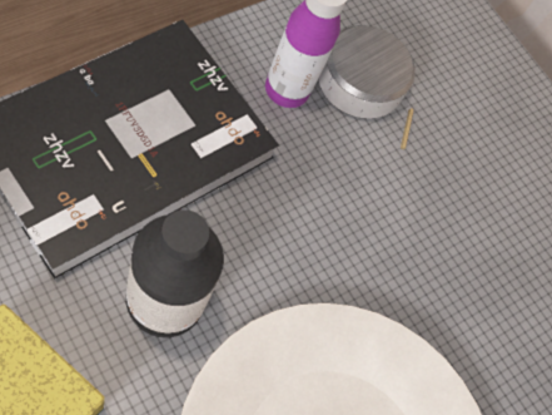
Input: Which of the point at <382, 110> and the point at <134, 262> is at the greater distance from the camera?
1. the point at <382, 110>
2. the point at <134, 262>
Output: 1.
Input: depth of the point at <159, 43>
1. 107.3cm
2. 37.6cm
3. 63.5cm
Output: 3.
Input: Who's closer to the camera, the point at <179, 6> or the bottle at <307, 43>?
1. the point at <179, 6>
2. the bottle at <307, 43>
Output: 2.
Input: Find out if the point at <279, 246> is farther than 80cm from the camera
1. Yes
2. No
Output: 2.
